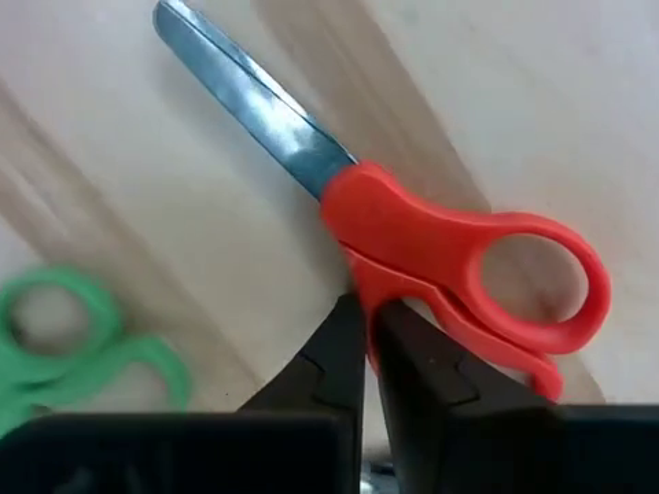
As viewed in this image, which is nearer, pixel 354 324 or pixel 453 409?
pixel 453 409

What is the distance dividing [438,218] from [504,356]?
0.120ft

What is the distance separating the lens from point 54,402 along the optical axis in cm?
11.9

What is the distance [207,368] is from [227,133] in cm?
6.1

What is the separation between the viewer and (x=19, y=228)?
0.111 meters

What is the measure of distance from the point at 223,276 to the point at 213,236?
0.010 metres

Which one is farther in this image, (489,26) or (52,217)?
(52,217)

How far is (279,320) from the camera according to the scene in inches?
4.42

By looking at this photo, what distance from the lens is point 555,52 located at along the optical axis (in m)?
0.089

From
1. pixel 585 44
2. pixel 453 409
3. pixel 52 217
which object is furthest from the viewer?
pixel 52 217

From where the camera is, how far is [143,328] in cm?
11.7

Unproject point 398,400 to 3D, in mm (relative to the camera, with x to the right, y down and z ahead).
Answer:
(14, 30, 88)

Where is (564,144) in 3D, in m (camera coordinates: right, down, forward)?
(0.050, -0.022, 0.094)

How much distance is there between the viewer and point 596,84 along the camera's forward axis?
0.294 ft

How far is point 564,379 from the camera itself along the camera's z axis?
0.110 m

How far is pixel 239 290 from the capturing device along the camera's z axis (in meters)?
0.111

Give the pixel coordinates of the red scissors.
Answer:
(449, 261)

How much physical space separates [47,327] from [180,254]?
4.5 cm
